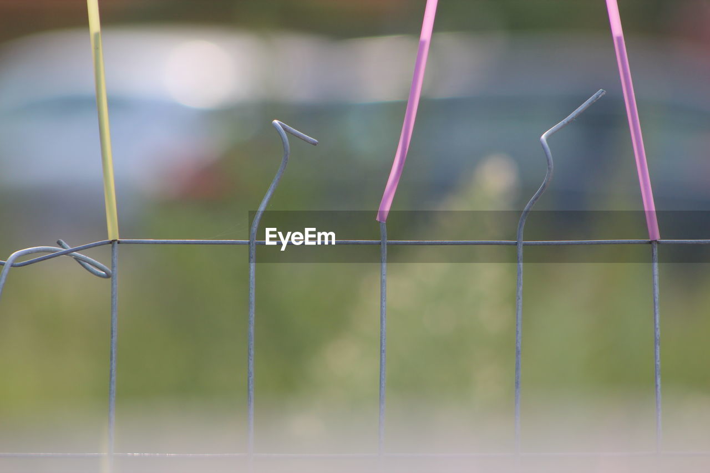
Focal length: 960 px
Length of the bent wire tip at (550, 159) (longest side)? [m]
The physical length of the bent wire tip at (550, 159) comes to roughly 0.065m.

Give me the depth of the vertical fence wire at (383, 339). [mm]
From the lens, the vertical fence wire at (383, 339) is about 365mm away.

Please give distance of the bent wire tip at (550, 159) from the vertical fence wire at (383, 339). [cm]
Straight-line distance, the bent wire tip at (550, 159) to the vertical fence wire at (383, 339): 9.2cm.

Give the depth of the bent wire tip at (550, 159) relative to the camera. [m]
In this image, the depth of the bent wire tip at (550, 159) is roughly 0.358m.

